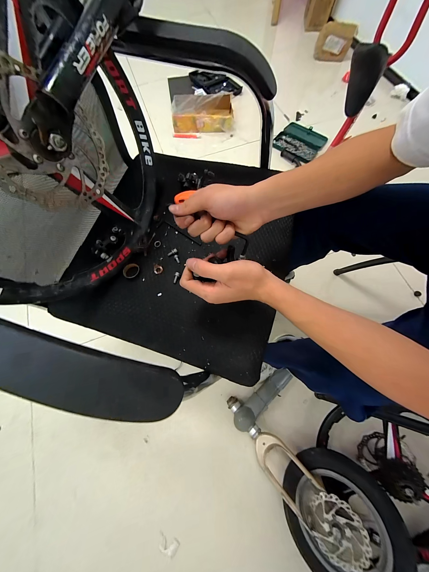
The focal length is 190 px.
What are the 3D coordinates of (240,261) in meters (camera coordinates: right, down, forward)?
(0.033, -0.033, 0.239)

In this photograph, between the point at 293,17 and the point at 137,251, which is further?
the point at 293,17

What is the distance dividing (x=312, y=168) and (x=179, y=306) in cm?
30.0

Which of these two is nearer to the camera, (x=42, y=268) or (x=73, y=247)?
(x=42, y=268)

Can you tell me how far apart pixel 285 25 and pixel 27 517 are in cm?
308.6

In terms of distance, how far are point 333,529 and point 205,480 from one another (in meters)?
0.379

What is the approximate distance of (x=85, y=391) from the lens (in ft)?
0.489

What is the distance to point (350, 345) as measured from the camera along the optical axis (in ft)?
0.725

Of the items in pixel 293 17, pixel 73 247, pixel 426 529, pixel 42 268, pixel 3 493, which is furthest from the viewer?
pixel 293 17

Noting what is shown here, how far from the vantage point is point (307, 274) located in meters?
0.887

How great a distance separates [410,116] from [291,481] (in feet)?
2.881

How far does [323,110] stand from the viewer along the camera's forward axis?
1134mm

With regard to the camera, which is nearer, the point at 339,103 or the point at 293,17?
the point at 339,103

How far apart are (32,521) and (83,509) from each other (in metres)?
0.179

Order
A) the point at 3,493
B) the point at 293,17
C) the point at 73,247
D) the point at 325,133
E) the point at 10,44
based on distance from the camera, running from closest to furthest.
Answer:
the point at 10,44
the point at 73,247
the point at 3,493
the point at 325,133
the point at 293,17

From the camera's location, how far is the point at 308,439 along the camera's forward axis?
711 millimetres

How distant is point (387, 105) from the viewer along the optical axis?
1178 mm

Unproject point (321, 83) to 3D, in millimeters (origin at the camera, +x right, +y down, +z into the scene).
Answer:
(724, -1377, 1230)

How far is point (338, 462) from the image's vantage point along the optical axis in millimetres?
581

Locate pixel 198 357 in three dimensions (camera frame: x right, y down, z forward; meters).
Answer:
(-0.029, 0.123, 0.340)

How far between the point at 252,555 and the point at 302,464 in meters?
0.324

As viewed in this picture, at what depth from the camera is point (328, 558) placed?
0.524m

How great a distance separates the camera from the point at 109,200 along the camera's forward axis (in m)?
0.344
